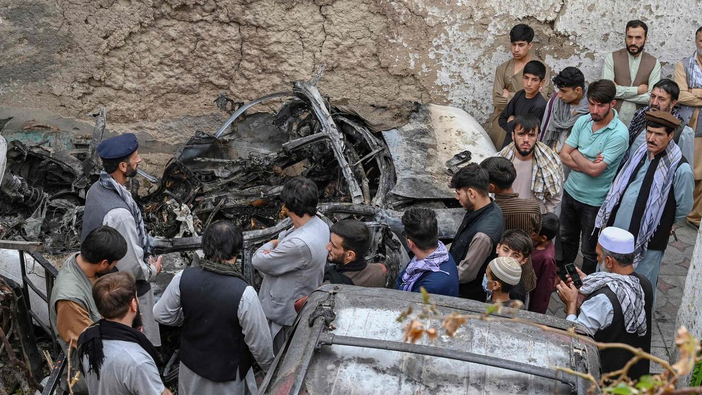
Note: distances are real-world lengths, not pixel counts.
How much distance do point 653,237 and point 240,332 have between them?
311cm

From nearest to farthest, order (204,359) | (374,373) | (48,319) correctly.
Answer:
(374,373) → (204,359) → (48,319)

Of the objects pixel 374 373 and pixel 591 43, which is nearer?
pixel 374 373

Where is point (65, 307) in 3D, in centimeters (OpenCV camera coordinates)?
(-151, 58, 336)

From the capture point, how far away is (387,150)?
18.5 feet

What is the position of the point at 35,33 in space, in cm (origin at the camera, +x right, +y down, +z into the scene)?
(-353, -184, 715)

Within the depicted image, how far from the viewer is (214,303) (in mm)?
3311

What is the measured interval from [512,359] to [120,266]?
8.07ft

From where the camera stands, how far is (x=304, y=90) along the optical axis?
5581 millimetres

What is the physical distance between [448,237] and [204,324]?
2069mm

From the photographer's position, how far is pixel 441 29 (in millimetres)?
7503

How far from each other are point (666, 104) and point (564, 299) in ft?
7.66

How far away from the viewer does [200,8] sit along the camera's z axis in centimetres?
738

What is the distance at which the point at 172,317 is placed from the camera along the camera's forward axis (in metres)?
3.43

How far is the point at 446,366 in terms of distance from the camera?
2.46 metres

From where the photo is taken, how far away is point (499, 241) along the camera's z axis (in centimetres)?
393

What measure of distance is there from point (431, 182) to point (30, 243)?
3006 millimetres

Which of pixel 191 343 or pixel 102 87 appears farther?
pixel 102 87

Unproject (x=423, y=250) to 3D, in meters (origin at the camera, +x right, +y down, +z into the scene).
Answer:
(0.42, 0.31, 3.76)

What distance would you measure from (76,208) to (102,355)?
102 inches

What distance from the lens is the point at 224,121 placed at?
8.04 m

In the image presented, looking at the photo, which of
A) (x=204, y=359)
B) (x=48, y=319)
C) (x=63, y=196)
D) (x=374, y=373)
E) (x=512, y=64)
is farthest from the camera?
(x=512, y=64)

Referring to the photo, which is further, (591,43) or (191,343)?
(591,43)
